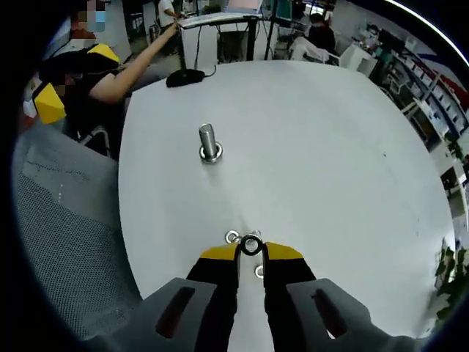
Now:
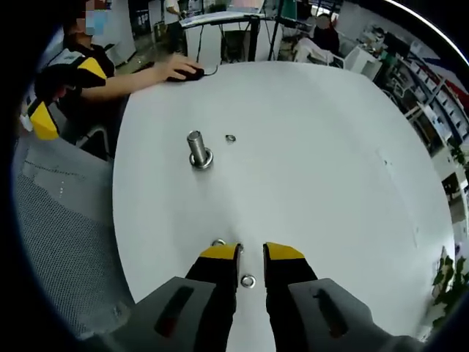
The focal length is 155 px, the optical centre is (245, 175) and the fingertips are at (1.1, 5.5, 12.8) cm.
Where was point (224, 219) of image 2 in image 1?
[232, 214]
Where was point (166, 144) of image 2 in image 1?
[173, 140]
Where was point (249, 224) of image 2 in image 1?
[255, 219]
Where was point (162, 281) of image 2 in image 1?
[163, 283]
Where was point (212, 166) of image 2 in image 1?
[221, 160]
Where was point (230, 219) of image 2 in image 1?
[238, 214]
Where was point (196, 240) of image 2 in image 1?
[204, 235]
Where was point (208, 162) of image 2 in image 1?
[217, 156]
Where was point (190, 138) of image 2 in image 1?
[203, 130]
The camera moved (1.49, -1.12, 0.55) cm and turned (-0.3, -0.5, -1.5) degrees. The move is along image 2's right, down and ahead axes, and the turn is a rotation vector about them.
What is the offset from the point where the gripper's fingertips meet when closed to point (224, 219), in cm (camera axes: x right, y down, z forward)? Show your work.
Same point in image 1: (232, 214)
Lens distortion: small
Without the rotation = (232, 214) rotated by (0.3, 0.5, 1.5) degrees = (232, 213)
Disparity in x = 232 - 224 = 8 px, too small to triangulate
Depth by eye ≈ 20.5 cm
Right of the camera ≈ -2.8 cm
Down from the camera ≈ 6.0 cm
Offset = (right, down, depth) - fingertips = (-2.8, 6.0, 20.5) - (1.1, 5.5, 12.8) = (-3.9, 0.5, 7.7) cm
Between the fingers? no
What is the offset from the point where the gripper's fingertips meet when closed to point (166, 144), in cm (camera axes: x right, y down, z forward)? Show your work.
Same point in image 1: (173, 140)
Lens distortion: too large to triangulate
Depth by eye ≈ 25.8 cm
Right of the camera ≈ -14.6 cm
Down from the camera ≈ -5.8 cm
Offset = (right, down, depth) - fingertips = (-14.6, -5.8, 25.8) - (1.1, 5.5, 12.8) = (-15.7, -11.3, 13.0) cm
Between the fingers? no
